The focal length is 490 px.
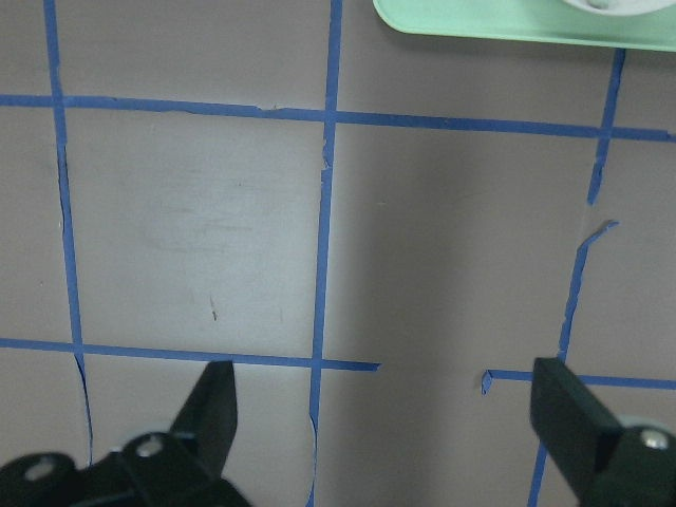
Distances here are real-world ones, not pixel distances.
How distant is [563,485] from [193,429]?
0.529 metres

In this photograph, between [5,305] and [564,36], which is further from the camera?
[5,305]

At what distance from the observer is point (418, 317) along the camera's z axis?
472 millimetres

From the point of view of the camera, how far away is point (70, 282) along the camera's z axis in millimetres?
467

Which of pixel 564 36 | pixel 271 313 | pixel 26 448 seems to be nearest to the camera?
pixel 564 36

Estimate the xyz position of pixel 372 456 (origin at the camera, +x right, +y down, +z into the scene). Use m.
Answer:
(0.027, 0.214, 0.515)

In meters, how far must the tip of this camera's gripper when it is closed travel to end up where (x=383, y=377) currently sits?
0.343

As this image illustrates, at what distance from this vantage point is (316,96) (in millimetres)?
419

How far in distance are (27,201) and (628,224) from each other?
0.543 meters

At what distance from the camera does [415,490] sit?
0.525 m

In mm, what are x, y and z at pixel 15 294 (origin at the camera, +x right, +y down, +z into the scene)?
(-318, 41, 472)

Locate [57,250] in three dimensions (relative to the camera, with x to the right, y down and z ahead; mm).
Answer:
(-269, -1, 459)

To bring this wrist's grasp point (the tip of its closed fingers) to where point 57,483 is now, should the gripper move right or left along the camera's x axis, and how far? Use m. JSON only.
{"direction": "left", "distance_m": 0.064}

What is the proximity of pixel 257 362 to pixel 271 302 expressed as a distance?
0.218ft

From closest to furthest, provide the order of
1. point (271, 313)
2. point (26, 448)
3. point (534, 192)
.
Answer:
point (534, 192) < point (271, 313) < point (26, 448)

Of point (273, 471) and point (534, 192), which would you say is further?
point (273, 471)

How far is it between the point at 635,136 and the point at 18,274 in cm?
57.3

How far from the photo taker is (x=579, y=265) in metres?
0.455

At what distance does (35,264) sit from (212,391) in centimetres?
42.8

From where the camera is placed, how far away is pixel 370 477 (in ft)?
1.714

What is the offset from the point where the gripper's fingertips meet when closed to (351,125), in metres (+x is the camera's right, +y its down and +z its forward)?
(-0.008, -0.148, 0.266)

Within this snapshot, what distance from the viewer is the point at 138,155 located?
434 millimetres

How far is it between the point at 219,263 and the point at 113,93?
171 mm

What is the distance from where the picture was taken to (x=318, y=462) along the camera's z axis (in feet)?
1.700

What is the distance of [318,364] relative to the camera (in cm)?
48.7

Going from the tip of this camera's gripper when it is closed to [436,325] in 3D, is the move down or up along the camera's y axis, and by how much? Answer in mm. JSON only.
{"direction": "down", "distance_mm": 32}

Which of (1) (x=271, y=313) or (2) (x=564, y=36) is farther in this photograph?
(1) (x=271, y=313)
